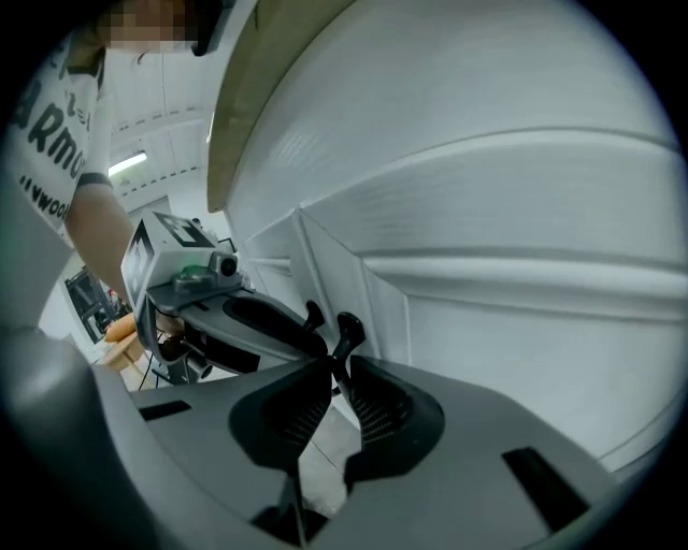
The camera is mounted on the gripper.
Looking at this photo, is the surface at (331, 210) or the surface at (374, 329) farther from where the picture was taken?
The surface at (374, 329)

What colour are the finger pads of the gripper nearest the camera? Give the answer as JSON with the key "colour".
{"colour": "black"}

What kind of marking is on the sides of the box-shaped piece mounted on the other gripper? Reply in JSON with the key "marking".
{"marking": "black and white square markers"}

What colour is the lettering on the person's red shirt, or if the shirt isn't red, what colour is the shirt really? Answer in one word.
White

Tell me how far into the scene the knob at (350, 329) sits, measured from the camera.
Approx. 10.6 centimeters

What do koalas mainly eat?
Eucalyptus leaves

